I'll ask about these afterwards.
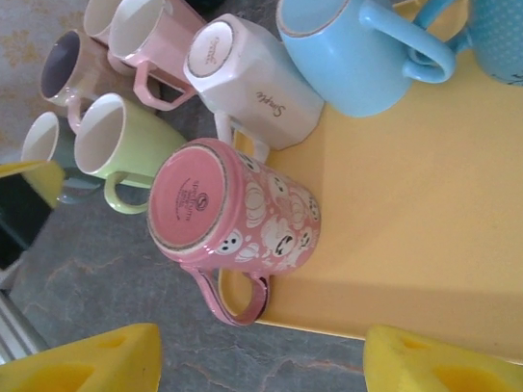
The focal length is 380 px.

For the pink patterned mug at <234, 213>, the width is 12.8 centimeters.
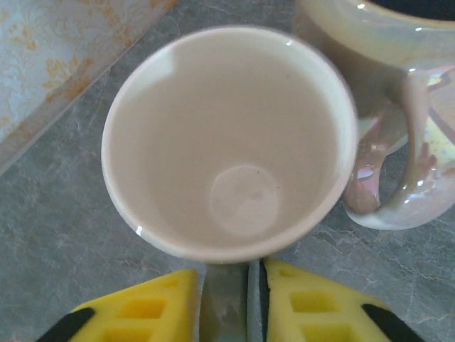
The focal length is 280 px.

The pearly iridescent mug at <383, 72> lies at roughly 9.0 centimeters from the camera.
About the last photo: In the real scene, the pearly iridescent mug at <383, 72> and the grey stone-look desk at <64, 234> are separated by 21.2 centimeters, point to point.
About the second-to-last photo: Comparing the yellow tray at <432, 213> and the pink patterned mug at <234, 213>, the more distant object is the yellow tray.
